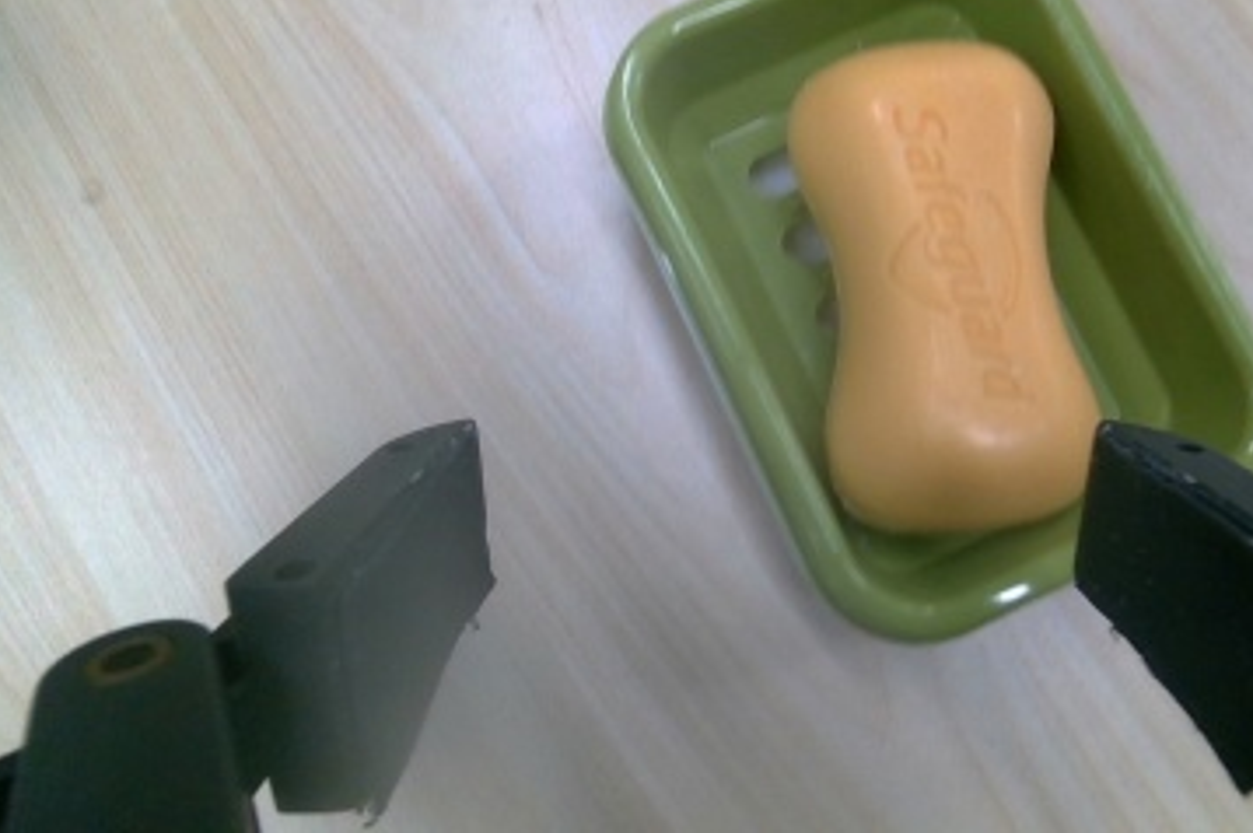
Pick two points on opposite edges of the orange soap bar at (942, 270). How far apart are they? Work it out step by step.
True size ≈ 8.9 cm
Opposite edges: (915, 47), (974, 530)
Size in pixels = √((974 - 915)² + (530 - 47)²) = 487 px
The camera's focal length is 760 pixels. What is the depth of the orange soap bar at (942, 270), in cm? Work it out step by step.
Depth = focal length × true size / size in pixels = 760 × 8.9 / 487 = 13.9 cm
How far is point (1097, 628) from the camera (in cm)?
16.6
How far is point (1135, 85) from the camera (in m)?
0.18
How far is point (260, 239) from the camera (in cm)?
17.9
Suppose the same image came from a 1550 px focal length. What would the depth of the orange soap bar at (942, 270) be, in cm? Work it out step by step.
Depth = focal length × true size / size in pixels = 1550 × 8.9 / 487 = 28.3 cm
